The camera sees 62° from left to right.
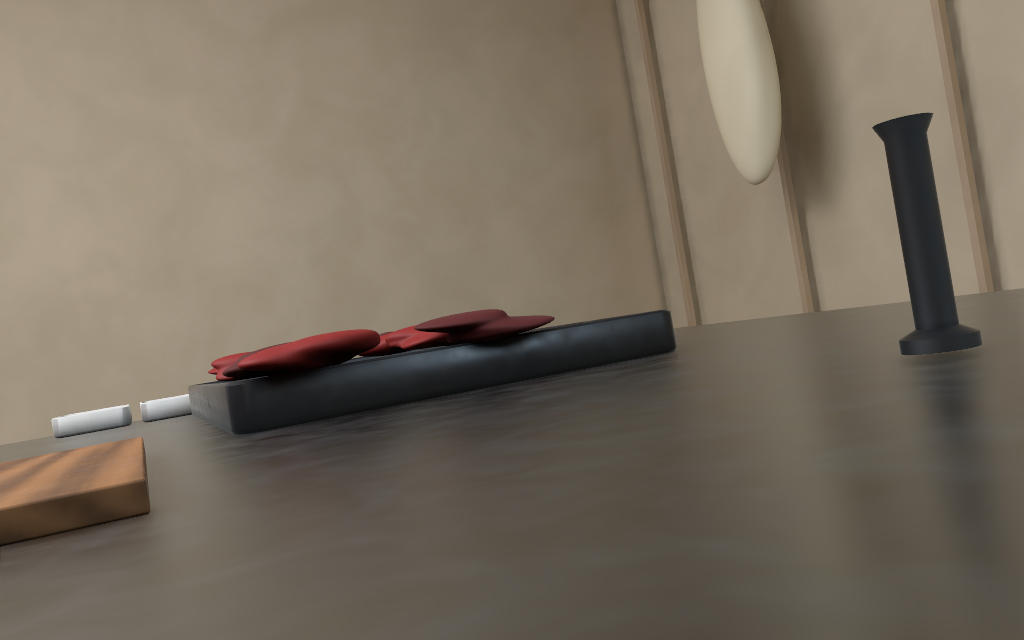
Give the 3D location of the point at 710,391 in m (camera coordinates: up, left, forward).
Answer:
(-0.052, -0.145, 0.618)

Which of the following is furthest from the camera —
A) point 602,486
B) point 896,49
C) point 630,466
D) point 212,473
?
point 896,49

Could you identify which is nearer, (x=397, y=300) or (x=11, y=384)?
(x=11, y=384)

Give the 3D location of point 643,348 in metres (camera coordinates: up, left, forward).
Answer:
(-0.038, -0.177, 1.141)

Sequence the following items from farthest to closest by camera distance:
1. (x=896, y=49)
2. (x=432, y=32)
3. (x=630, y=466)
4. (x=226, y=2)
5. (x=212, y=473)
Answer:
(x=432, y=32), (x=226, y=2), (x=896, y=49), (x=212, y=473), (x=630, y=466)

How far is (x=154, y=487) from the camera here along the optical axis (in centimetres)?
59.1

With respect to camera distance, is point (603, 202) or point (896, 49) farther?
point (603, 202)

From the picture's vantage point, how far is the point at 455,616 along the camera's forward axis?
213 mm

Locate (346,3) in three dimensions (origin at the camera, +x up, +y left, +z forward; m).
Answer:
(1.277, 0.668, 3.423)

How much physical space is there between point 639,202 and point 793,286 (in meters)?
0.972

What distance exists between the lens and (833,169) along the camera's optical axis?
9.554 ft

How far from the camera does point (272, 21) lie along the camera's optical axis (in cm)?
329.8

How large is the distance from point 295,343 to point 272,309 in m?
2.383

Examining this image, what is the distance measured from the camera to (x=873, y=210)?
9.135ft

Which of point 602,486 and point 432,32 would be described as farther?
point 432,32

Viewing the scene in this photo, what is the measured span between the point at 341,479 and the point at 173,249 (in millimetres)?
2868

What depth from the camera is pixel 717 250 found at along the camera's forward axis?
353.8 cm

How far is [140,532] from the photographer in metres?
0.415

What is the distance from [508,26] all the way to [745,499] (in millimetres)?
3681

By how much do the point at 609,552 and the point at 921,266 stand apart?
0.441 m

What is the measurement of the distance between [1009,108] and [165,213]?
2.739 metres

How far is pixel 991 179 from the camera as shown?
239.8cm

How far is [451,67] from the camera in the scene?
3.587 meters
